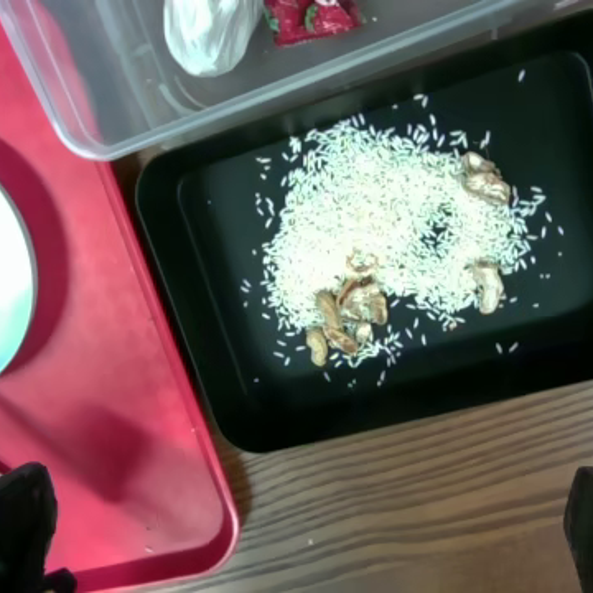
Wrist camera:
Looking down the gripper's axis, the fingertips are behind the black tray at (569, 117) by 9.5 in.
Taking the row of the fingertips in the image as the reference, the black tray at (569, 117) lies above it.
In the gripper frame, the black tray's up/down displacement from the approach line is 1.5 in up.
